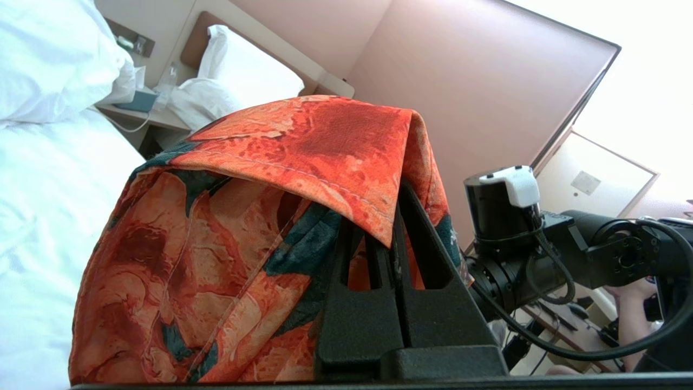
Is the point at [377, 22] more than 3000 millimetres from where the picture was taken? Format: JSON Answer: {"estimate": false}
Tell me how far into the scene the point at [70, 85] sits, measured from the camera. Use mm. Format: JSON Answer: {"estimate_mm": 827}
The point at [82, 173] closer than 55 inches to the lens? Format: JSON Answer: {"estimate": true}
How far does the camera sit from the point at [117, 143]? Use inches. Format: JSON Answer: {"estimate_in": 38.2}
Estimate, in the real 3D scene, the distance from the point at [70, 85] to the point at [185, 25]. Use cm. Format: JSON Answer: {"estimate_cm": 99.4}
